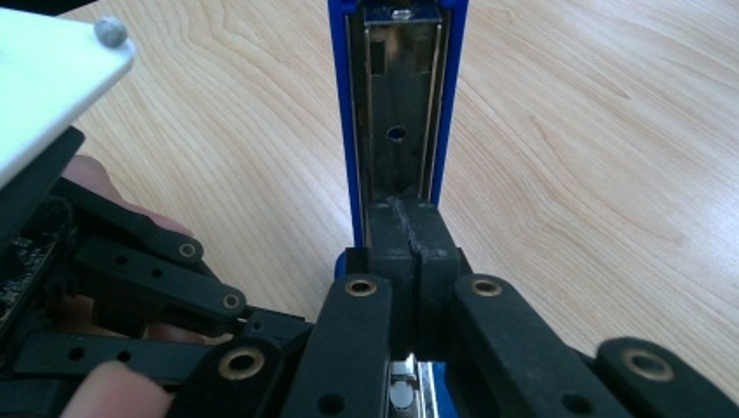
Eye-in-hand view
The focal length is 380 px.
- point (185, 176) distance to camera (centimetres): 20.6
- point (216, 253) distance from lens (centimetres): 18.4
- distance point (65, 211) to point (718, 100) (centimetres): 31.9
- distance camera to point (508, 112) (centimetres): 22.2
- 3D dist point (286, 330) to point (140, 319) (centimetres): 4.6
